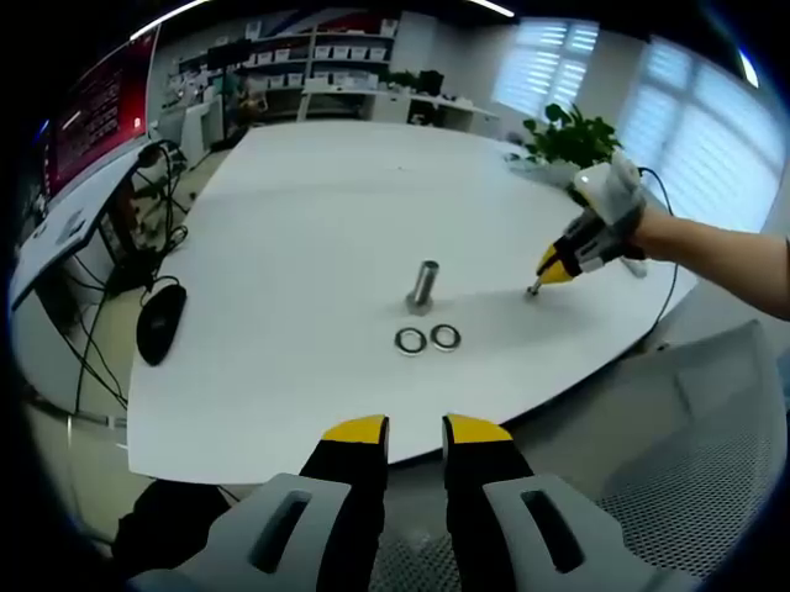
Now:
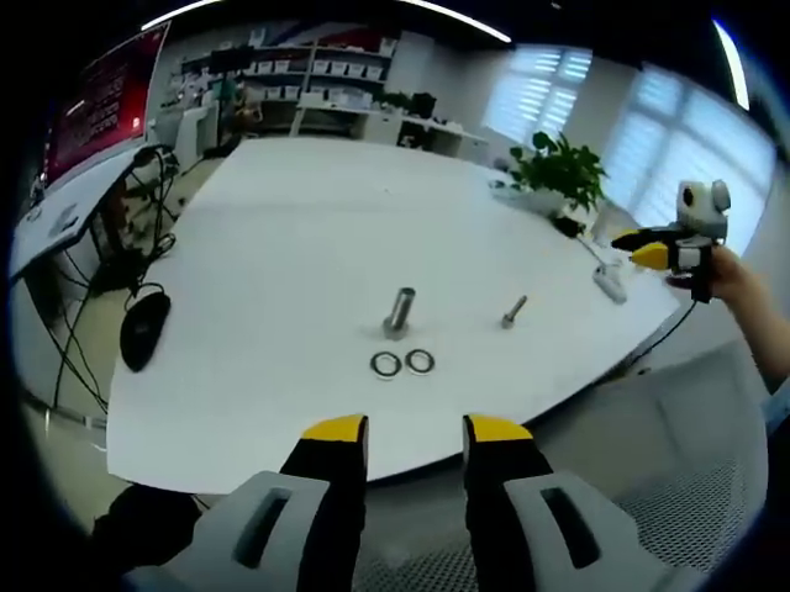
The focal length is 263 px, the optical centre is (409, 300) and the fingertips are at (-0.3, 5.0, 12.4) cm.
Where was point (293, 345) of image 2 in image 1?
[314, 328]
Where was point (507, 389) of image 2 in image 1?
[532, 366]
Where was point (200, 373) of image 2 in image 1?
[219, 364]
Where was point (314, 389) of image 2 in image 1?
[337, 372]
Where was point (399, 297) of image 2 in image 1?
[422, 271]
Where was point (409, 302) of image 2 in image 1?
[432, 276]
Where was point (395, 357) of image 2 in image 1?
[419, 333]
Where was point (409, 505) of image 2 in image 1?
[433, 486]
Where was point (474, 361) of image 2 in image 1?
[500, 337]
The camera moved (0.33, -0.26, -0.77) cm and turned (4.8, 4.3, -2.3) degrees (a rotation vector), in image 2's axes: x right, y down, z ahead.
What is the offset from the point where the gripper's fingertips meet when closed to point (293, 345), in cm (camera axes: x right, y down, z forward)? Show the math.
Same point in image 1: (314, 328)
Lens distortion: small
Without the rotation = (314, 328) rotated by (-4.8, -4.3, 2.3) degrees = (288, 347)
Parallax in x = 288 - 293 = -5 px, too small to triangulate
Depth by eye ≈ 27.5 cm
Right of the camera ≈ -13.3 cm
Down from the camera ≈ 5.2 cm
From the fingertips = (right, down, depth) - fingertips = (-13.3, 5.2, 27.5) - (-0.3, 5.0, 12.4) = (-13.0, 0.2, 15.1) cm
Would the fingertips close on that exact spot? no
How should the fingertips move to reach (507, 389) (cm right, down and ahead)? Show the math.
Same point in image 1: (532, 366)
Lens distortion: small
Without the rotation = (532, 366) rotated by (-4.8, -4.3, 2.3) degrees = (508, 392)
Parallax in y = 392 - 389 = 3 px, too small to triangulate
Depth by eye ≈ 31.0 cm
Right of the camera ≈ 12.7 cm
Down from the camera ≈ 11.5 cm
From the fingertips = (right, down, depth) - fingertips = (12.7, 11.5, 31.0) - (-0.3, 5.0, 12.4) = (13.0, 6.5, 18.6) cm
Would the fingertips close on that exact spot? no
